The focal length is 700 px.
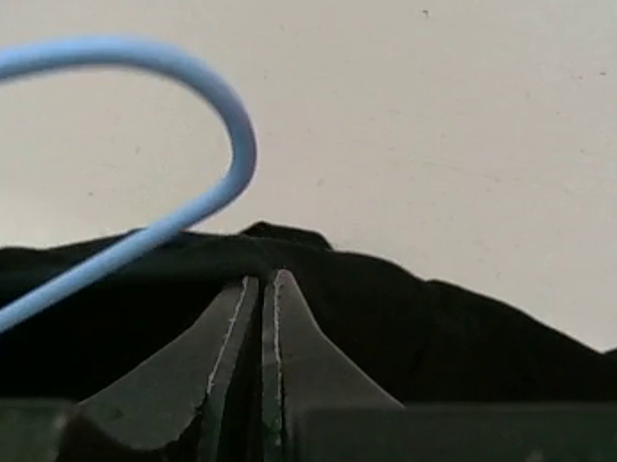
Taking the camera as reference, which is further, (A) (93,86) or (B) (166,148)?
(A) (93,86)

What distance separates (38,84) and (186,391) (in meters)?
0.643

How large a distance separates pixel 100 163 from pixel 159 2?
0.198 meters

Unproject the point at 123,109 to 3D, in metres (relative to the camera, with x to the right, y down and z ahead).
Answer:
(-0.161, -0.106, 0.602)

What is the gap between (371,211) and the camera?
475 mm

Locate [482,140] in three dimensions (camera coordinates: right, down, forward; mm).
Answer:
(120, -63, 483)

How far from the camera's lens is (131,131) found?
586 millimetres

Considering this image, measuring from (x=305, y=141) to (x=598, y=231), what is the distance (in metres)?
0.215

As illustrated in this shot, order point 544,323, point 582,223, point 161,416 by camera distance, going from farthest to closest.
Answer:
point 582,223
point 544,323
point 161,416

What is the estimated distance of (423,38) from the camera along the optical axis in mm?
551

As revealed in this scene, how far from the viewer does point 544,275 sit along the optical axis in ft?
1.368

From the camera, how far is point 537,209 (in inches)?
17.40

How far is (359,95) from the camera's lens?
536mm

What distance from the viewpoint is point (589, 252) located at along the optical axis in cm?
41.7

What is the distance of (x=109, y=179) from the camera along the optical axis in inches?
22.10

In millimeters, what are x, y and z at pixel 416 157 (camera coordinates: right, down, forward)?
(75, -51, 490)

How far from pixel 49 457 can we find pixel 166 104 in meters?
0.582

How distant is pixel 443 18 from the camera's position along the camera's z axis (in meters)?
0.558

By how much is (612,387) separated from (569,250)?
0.302ft

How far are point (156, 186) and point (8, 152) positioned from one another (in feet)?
0.557

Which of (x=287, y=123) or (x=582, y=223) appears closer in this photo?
(x=582, y=223)

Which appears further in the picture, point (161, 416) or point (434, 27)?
point (434, 27)

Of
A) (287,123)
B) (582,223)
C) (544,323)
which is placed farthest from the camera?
(287,123)
